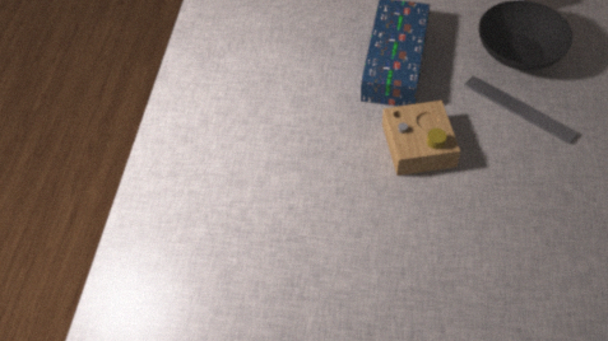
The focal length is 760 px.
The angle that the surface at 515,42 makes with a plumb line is 90°.
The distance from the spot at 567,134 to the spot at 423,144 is 220 mm.
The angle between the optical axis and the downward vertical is 36°.
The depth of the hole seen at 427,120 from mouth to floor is 4 mm.
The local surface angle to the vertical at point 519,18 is 42°.
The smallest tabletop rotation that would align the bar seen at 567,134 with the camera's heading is 47°.
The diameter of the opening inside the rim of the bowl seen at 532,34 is 141 mm.
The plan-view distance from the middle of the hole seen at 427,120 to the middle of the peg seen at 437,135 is 40 mm.
